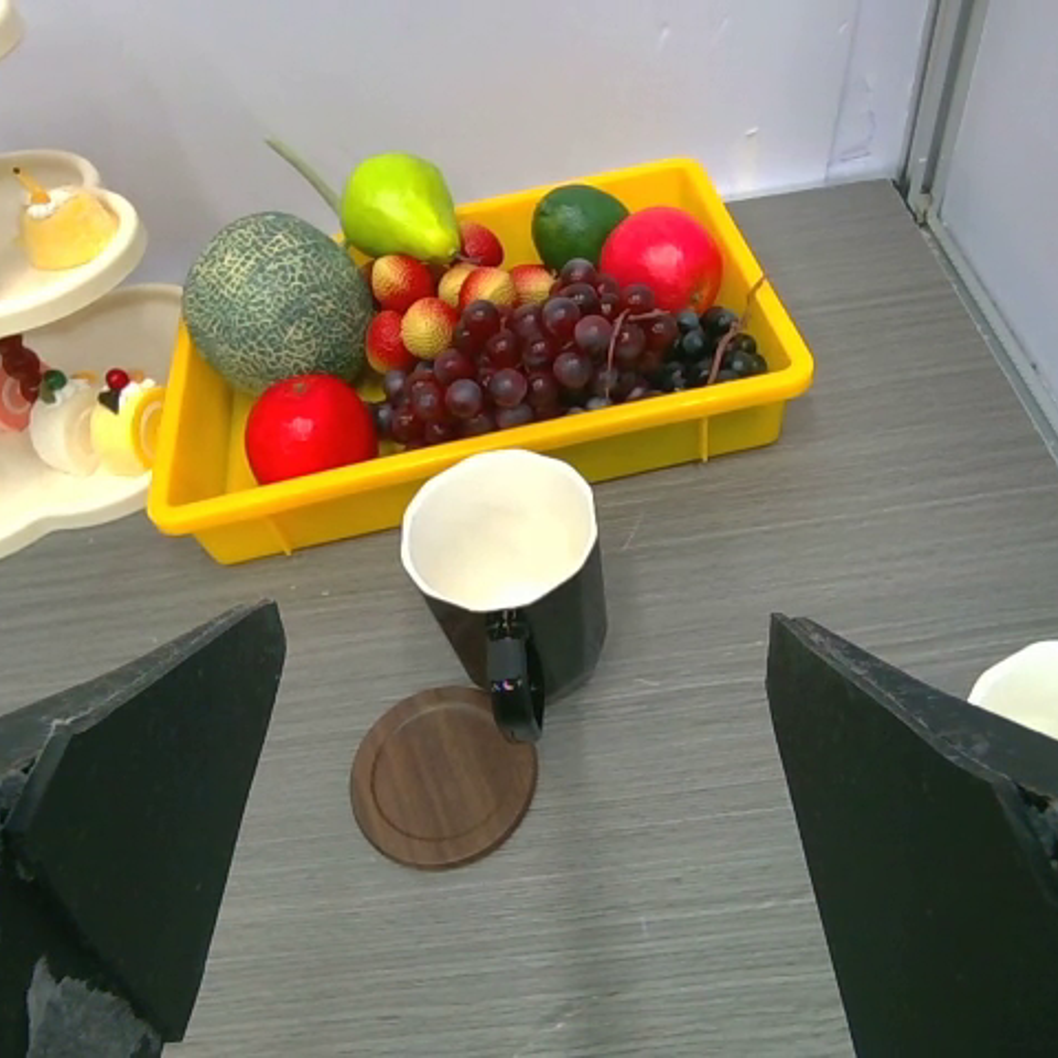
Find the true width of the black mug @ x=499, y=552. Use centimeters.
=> 7.4 centimeters.
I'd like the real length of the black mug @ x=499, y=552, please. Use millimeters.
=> 117 millimeters.
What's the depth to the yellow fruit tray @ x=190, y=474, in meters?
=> 0.507 meters.
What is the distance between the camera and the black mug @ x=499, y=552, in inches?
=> 15.0 inches.
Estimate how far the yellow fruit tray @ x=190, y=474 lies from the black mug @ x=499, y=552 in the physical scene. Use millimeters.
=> 229 millimeters.
